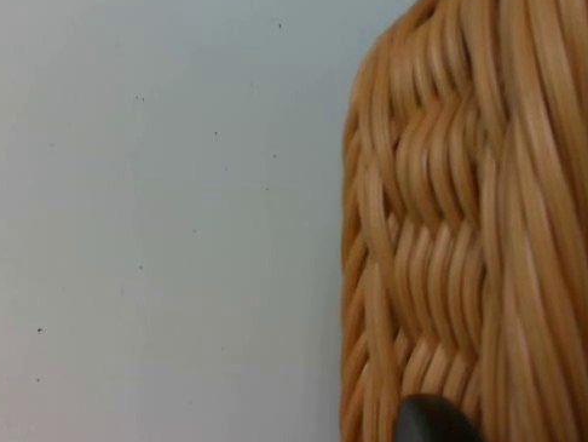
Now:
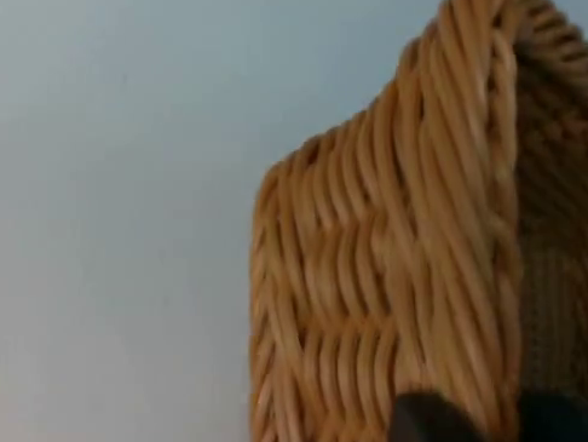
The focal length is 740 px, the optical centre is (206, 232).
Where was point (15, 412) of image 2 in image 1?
[133, 237]
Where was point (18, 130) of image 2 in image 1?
[198, 33]
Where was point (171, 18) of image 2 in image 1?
[331, 4]
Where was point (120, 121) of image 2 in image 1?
[273, 60]
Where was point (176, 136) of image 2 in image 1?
[311, 90]
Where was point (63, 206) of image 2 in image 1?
[213, 102]
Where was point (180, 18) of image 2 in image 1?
[338, 8]
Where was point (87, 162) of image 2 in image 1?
[240, 79]
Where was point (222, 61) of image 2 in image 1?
[361, 52]
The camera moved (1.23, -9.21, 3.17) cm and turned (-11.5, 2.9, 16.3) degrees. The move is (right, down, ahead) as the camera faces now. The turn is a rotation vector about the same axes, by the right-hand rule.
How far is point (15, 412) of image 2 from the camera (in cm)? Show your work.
In image 1: (133, 237)
Lens distortion: small
Without the rotation = (133, 237) rotated by (11.5, -2.9, -16.3) degrees = (77, 115)
Shift in y = 115 - 412 = -297 px
Pixels from centre = 115 - 232 = -117 px
Depth = (focal length × move down - pixels from centre × move ahead) / shift = (740 × (-9.21) - (-117) × 3.17) / (-297) = (-6815.4 - (-370.89)) / (-297) = -6444.51 / (-297) = 21.7 cm
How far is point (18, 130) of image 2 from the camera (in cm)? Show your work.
In image 1: (198, 33)
Lens distortion: small
Without the rotation = (198, 33) rotated by (11.5, -2.9, -16.3) degrees = (76, -120)
Shift in y = -120 - 130 = -250 px
Pixels from centre = -120 - 232 = -352 px
Depth = (focal length × move down - pixels from centre × move ahead) / shift = (740 × (-9.21) - (-352) × 3.17) / (-250) = (-6815.4 - (-1115.84)) / (-250) = -5699.56 / (-250) = 22.8 cm
